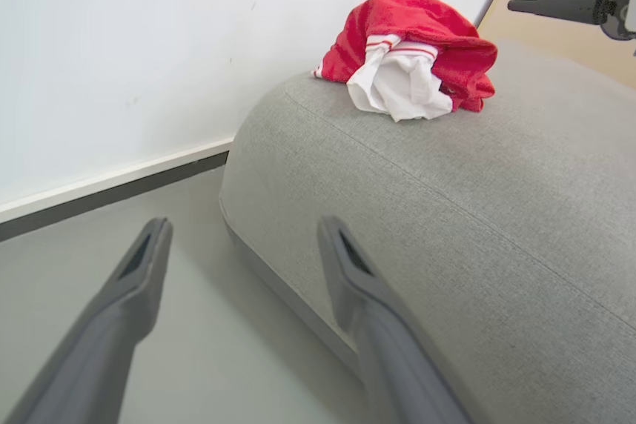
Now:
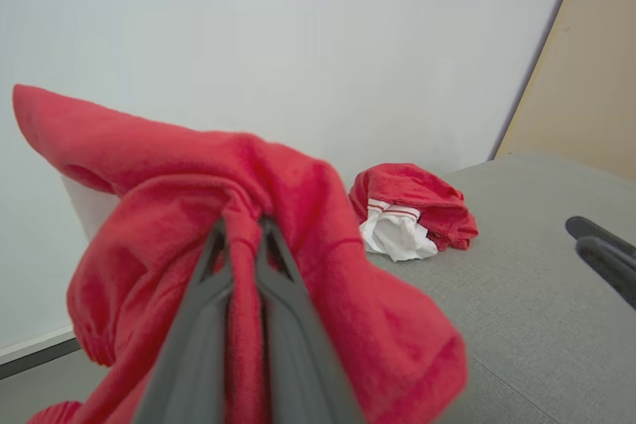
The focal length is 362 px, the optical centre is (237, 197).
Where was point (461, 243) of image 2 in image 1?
[475, 103]
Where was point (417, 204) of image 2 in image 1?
[436, 40]
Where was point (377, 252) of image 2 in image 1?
[374, 110]
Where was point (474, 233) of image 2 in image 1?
[490, 92]
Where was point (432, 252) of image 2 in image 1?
[445, 109]
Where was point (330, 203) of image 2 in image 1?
moved
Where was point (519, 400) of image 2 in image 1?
[555, 283]
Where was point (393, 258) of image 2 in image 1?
[395, 117]
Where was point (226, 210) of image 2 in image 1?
moved
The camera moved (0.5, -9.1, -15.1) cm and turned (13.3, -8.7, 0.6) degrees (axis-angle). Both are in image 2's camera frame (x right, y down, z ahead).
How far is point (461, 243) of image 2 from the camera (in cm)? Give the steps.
Match in image 1: (475, 103)
Lens distortion: small
Without the rotation = (475, 103) rotated by (-13.3, 8.7, -0.6) degrees = (552, 180)
Disparity in x = 552 - 461 = 91 px
Pixels from centre = 552 - 237 = 315 px
Depth = (focal length * move right - pixels from centre * move ahead) / disparity = (362 * 0.5 - 315 * (-15.1)) / 91 = (181 - (-4756.5)) / 91 = 4937.5 / 91 = 54.3 cm
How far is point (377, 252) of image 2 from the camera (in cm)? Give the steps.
Match in image 1: (374, 110)
Lens distortion: small
Without the rotation = (374, 110) rotated by (-13.3, 8.7, -0.6) degrees = (436, 191)
Disparity in y = 191 - 252 = -61 px
Pixels from centre = 191 - 197 = -6 px
Depth = (focal length * move down - pixels from centre * move ahead) / disparity = (362 * (-9.1) - (-6) * (-15.1)) / (-61) = (-3294.2 - 90.6) / (-61) = -3384.8 / (-61) = 55.5 cm
